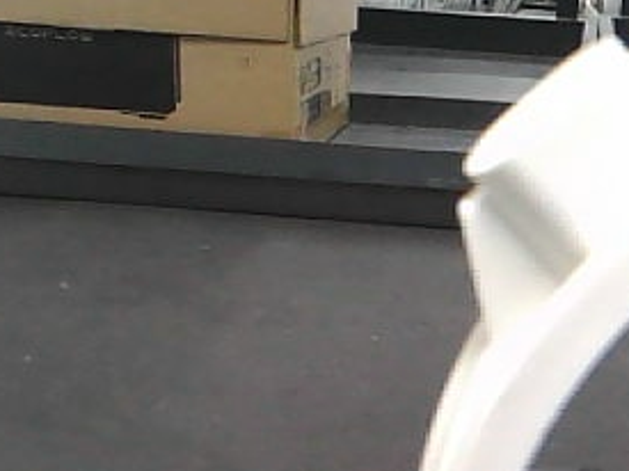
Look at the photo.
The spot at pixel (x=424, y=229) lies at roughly 39.8 inches from the camera.
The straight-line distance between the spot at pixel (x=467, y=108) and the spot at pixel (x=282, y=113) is 9.8 inches.
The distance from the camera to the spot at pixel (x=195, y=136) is 40.4 inches.
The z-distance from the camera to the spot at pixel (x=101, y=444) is 28.7 inches.
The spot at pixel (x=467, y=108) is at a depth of 46.9 inches.
